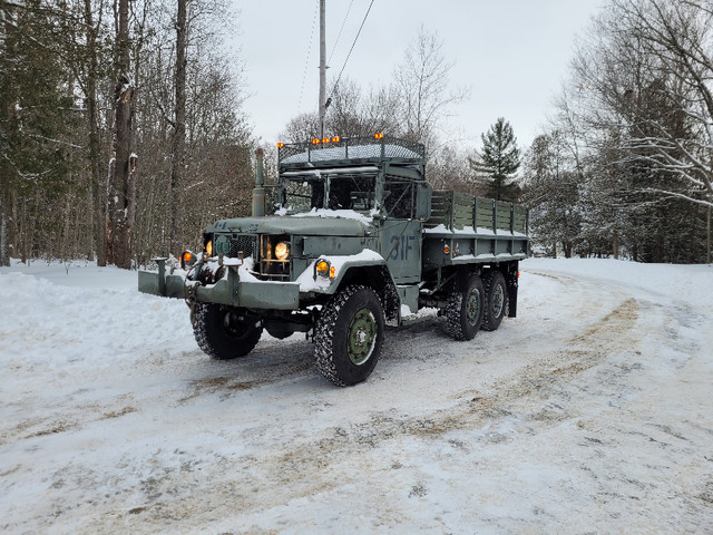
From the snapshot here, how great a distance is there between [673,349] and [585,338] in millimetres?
1187

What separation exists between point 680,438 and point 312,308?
361cm

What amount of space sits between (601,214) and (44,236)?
33.5m

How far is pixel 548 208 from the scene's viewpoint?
39.2 meters

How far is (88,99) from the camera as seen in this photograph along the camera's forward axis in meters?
12.8

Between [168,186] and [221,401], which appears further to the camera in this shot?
[168,186]

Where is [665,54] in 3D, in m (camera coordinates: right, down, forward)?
(13.22, -9.12, 20.77)

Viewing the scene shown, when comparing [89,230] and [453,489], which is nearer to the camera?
[453,489]

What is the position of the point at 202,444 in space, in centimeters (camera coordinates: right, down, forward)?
(-118, 135, 372)

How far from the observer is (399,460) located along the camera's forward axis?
11.4ft

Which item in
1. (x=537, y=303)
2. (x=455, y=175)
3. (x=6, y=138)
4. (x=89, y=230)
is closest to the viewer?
(x=6, y=138)

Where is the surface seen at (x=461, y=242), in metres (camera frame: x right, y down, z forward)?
(1.60, -0.38, 7.38)

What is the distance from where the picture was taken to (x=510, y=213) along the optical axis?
936 centimetres

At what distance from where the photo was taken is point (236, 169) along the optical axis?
2109 cm

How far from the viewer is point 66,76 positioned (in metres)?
9.00

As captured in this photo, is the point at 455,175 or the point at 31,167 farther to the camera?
the point at 455,175

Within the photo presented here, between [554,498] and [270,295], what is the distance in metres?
2.85

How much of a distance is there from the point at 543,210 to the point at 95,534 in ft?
135

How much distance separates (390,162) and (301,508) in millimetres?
4269

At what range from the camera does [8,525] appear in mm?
2641

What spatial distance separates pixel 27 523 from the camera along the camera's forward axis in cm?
267

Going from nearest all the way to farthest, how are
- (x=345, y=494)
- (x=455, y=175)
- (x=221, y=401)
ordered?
(x=345, y=494) < (x=221, y=401) < (x=455, y=175)

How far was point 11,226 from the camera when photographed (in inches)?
786
